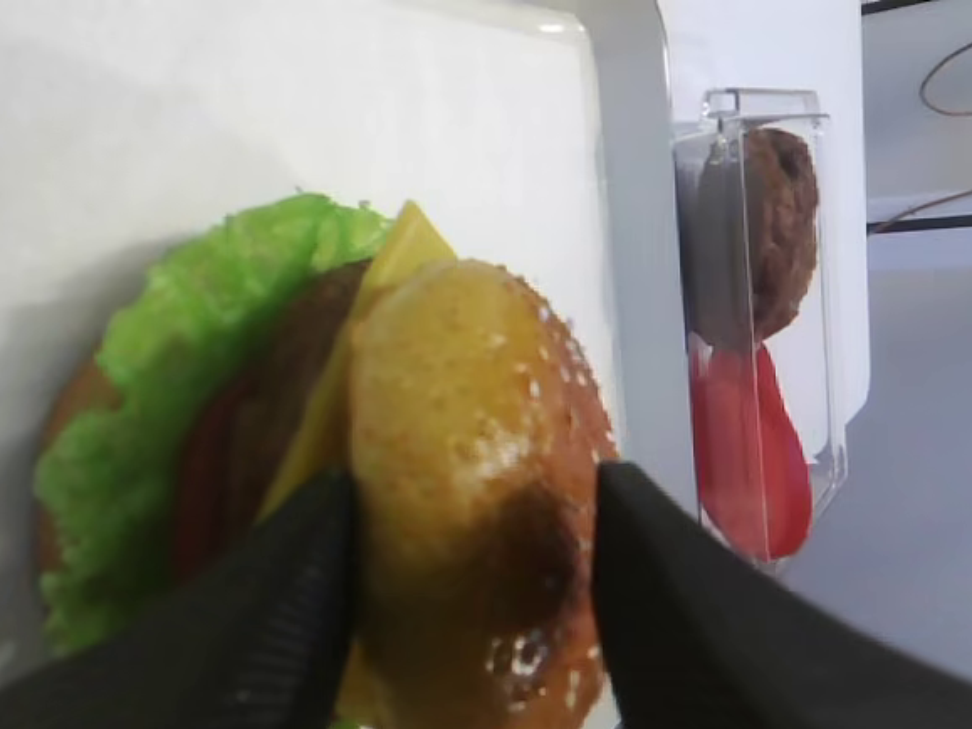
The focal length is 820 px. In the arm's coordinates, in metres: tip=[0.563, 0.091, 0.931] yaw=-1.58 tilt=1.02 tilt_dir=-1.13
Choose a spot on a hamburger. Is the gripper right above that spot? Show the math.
Hamburger: at (435, 506)
Spot straight below the gripper: (476, 553)
Error right in the image: about -0.018 m
Error up in the image: about 0.010 m
Image right, in the arm's axes = (cos(yaw), sin(yaw)) = (cos(-1.58), sin(-1.58)) = (-0.009, -1.000)
Image up, in the arm's axes = (-sin(yaw), cos(yaw)) = (1.000, -0.009)
Move = error right * image right + error up * image up = -0.018 * (-0.009, -1.000) + 0.010 * (1.000, -0.009) = (0.010, 0.018) m
Goal = tip + move = (0.563, 0.091) + (0.010, 0.018) = (0.573, 0.109) m
Distance to move = sqrt(0.010^2 + 0.018^2) = 0.021 m
Lined up (within 0.02 m)? 0.021 >= 0.02, so no
